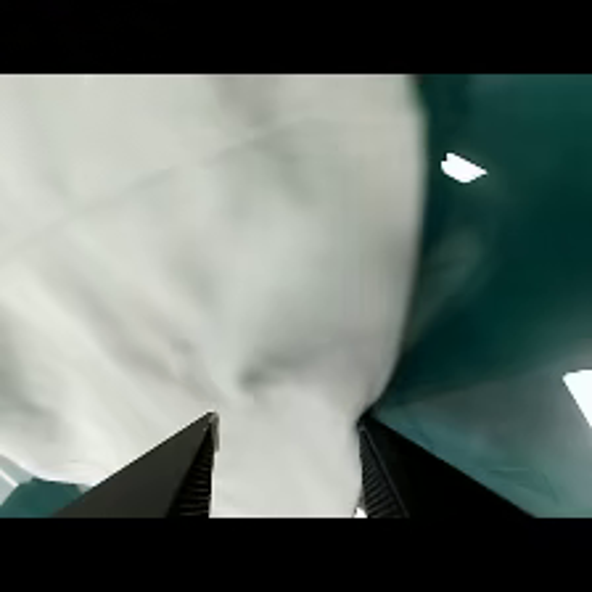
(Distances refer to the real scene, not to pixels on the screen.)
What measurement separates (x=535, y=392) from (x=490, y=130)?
0.205 ft

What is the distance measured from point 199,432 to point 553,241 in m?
0.089

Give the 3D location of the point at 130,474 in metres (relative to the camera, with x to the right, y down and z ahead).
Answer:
(-0.026, 0.030, 0.124)

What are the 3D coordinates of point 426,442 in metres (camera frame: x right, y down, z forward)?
(0.046, 0.031, 0.164)

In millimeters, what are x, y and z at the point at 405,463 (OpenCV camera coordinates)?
(31, 28, 128)

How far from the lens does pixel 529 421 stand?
0.145 metres

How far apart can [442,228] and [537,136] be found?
2.6 centimetres

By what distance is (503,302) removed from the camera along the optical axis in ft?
0.433

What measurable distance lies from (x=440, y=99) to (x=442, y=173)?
15mm

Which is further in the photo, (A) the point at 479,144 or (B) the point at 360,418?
(B) the point at 360,418

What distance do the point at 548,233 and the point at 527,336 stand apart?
2.5 centimetres

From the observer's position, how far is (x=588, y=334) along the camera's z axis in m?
0.128

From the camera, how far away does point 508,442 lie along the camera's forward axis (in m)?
0.151

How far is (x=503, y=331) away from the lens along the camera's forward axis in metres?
0.136

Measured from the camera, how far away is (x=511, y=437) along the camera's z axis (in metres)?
0.150

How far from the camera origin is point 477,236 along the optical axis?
126mm

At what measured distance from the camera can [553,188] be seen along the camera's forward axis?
0.114 metres

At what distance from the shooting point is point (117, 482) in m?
0.120
